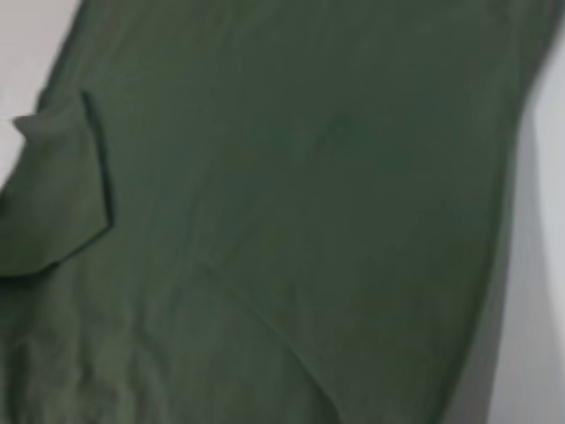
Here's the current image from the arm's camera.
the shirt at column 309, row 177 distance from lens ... 307 millimetres.
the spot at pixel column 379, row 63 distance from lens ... 309 millimetres.
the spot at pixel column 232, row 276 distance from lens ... 312 millimetres.
